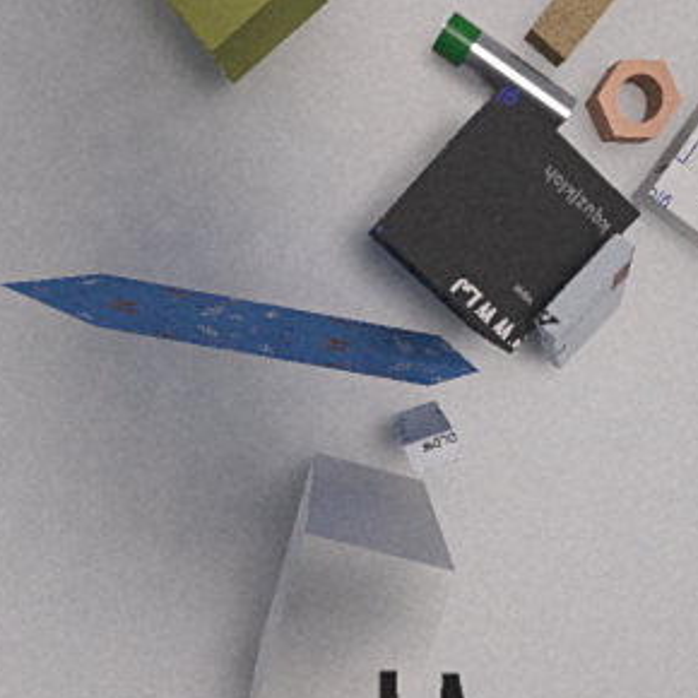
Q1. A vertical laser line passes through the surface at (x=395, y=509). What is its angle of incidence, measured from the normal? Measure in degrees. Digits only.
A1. 90

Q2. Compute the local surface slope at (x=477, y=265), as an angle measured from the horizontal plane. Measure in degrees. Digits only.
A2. 0

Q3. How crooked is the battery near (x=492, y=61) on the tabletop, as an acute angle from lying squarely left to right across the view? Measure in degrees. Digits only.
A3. 33

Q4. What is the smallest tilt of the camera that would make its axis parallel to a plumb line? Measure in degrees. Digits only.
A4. 8

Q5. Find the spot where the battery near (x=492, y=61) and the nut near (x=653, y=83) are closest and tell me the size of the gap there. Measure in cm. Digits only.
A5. 0.7

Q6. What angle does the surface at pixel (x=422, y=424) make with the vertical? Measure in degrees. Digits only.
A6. 0

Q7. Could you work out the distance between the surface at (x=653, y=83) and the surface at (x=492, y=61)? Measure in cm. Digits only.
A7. 7.2

